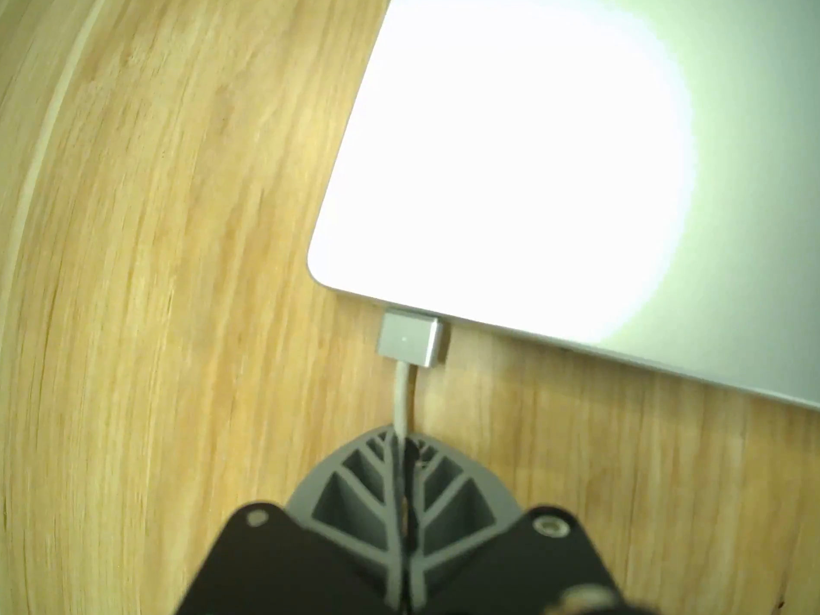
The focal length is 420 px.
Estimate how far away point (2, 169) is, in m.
0.181
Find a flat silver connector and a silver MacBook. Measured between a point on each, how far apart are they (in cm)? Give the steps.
Flat silver connector: pixel (409, 339), depth ≈ 11.3 cm
Silver MacBook: pixel (602, 170), depth ≈ 10.4 cm
Offset in the image plane ≈ 6.6 cm
Depth offset = 11.3 - 10.4 = 0.9 cm
Distance = √(offset in the image plane² + depth offset²) = √(6.6² + 0.9²) = 6.7 cm
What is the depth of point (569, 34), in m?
0.111
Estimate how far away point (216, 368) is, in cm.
13.6
